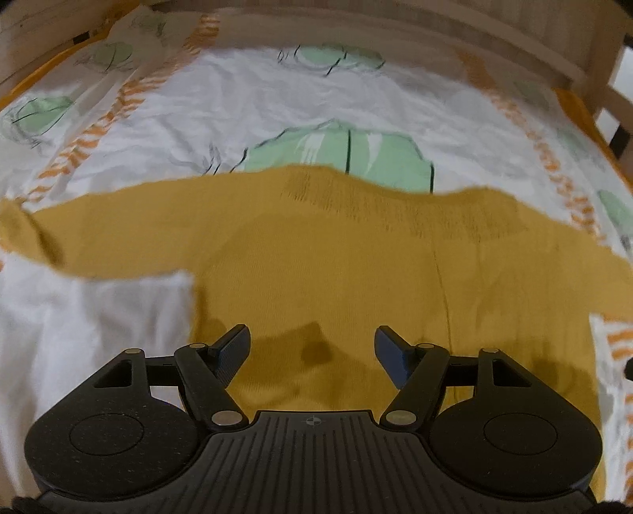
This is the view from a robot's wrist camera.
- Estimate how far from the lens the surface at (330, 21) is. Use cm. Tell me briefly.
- It's about 65.0 centimeters away.
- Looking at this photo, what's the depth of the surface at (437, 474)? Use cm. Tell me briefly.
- I'd say 4.4 centimeters.
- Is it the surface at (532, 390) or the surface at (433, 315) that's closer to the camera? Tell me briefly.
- I'd say the surface at (532, 390).
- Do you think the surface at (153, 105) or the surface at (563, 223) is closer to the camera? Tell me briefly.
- The surface at (563, 223) is closer to the camera.
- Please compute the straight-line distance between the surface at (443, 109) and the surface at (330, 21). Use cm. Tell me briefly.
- About 53.0 centimeters, straight-line.
